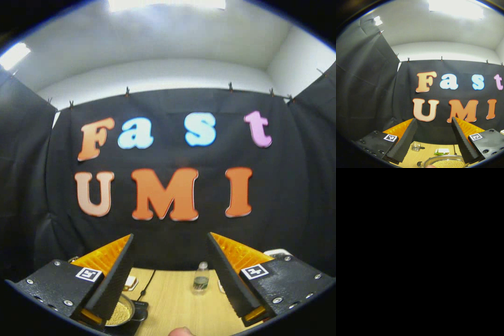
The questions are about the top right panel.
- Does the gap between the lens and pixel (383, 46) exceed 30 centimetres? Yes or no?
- yes
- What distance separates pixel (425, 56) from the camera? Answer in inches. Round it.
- about 68 inches
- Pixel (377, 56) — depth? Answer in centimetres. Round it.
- about 75 centimetres
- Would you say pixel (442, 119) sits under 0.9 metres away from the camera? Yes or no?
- yes
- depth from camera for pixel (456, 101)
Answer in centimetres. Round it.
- about 76 centimetres
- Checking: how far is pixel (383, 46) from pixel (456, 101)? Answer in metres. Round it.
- about 1.25 metres
